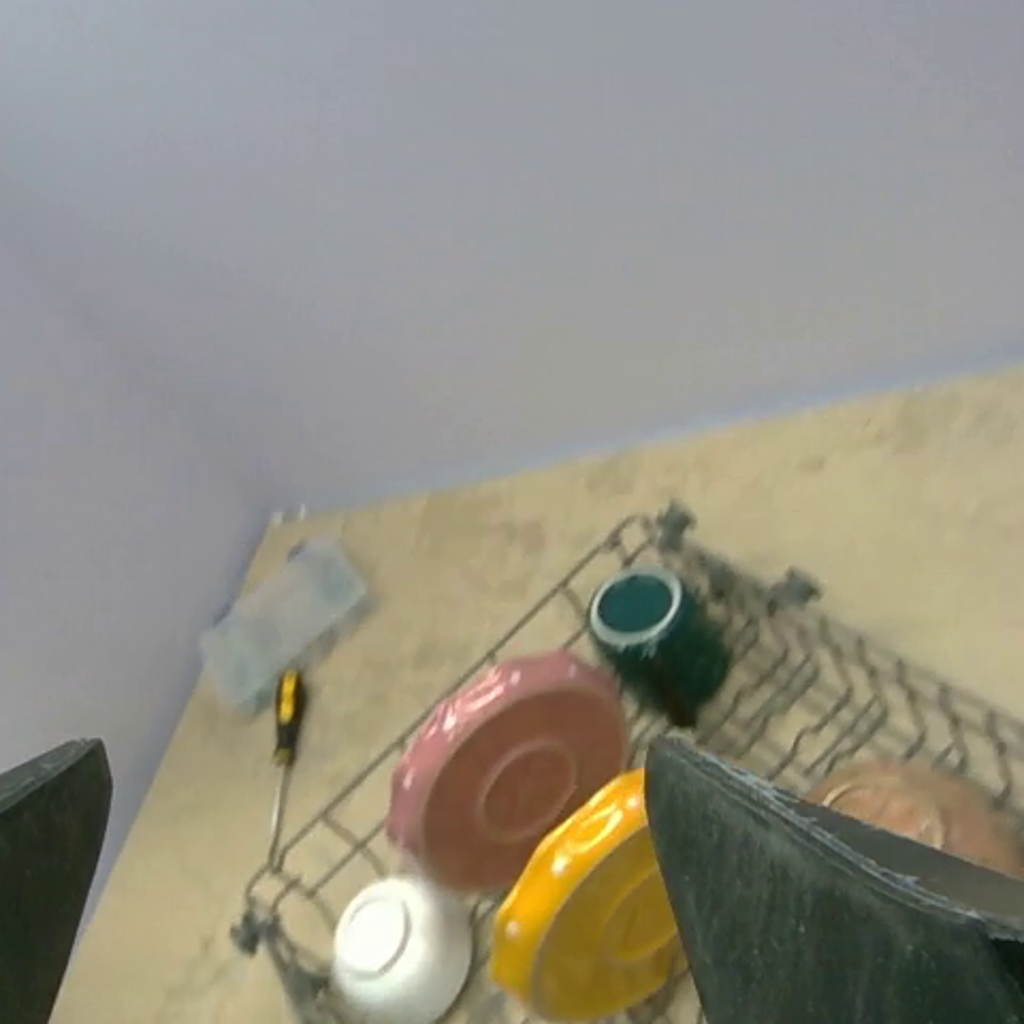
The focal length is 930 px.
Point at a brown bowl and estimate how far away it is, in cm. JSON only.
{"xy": [916, 801], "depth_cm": 51.6}
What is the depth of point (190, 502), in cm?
119.0
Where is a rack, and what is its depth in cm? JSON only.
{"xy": [822, 702], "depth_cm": 66.1}
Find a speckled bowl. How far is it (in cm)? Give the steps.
Pixel: (521, 745)
Edge pixels: (412, 860), (597, 667)
Size in the image = sqrt((597 - 412)^2 + (860 - 667)^2) = 267 px
Actual size: about 17.8 cm
Depth = focal length * actual size / size in the image = 930 * 17.8 / 267 = 62.0 cm
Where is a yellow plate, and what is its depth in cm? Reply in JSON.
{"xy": [583, 926], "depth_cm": 50.0}
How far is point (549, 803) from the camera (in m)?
0.650
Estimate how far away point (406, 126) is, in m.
0.778
